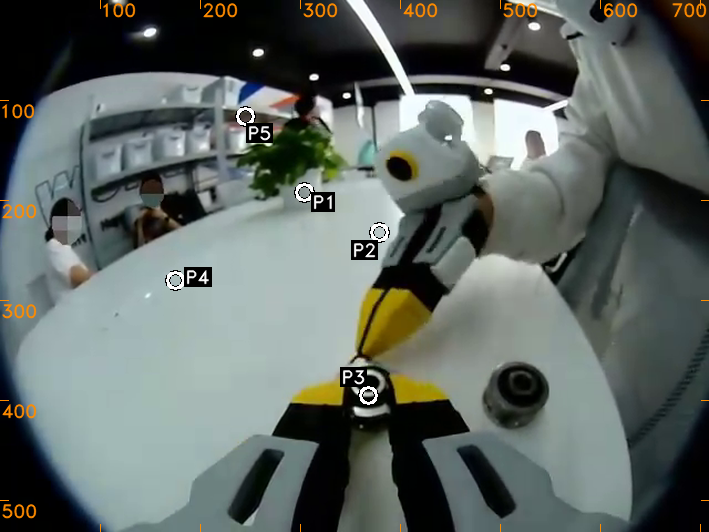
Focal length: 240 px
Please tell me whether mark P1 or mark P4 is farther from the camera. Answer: mark P1
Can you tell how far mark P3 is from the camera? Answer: approximately 11.5 cm
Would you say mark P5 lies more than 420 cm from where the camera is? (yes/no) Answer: no
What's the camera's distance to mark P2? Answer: approximately 43.3 cm
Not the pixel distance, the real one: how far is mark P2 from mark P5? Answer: approximately 291.3 cm
